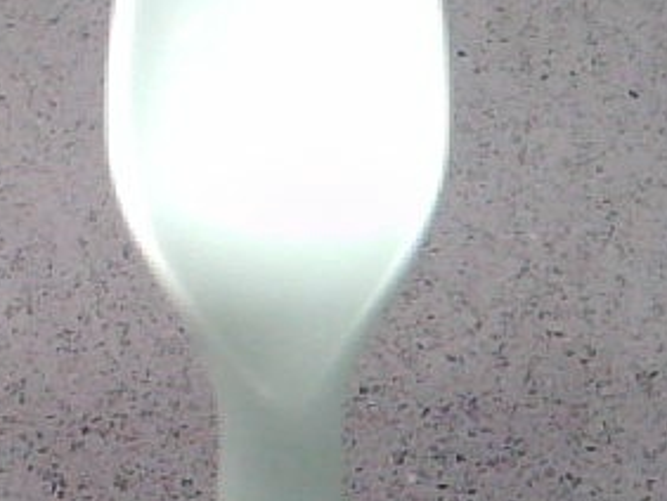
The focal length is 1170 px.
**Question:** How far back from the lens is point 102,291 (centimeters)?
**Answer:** 39.4

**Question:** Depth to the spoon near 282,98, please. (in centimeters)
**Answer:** 11.1

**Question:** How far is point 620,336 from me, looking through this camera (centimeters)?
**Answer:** 39.9

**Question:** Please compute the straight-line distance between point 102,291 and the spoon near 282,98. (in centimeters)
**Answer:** 29.4

